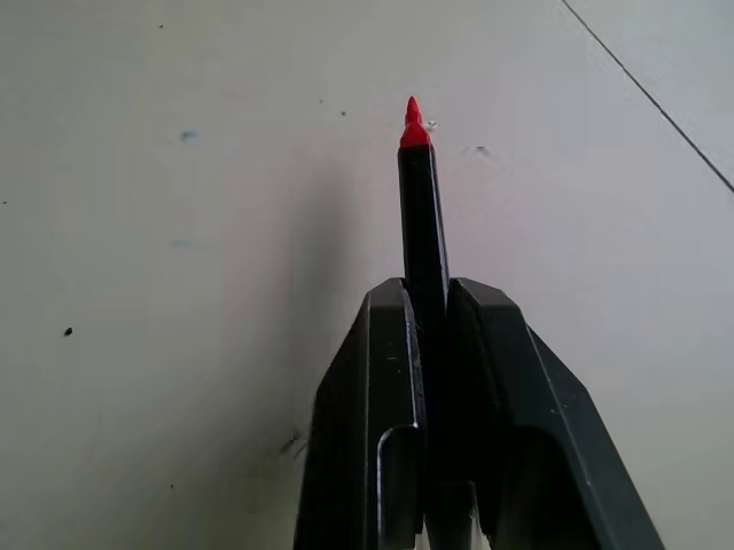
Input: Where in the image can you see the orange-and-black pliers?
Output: Orange-and-black pliers not found.
Input: How far from the camera would you say the spot at pixel 320,149 is?
Output: Roughly 0.163 m.
Input: Is a marker visible? (Y/N)
Output: Y.
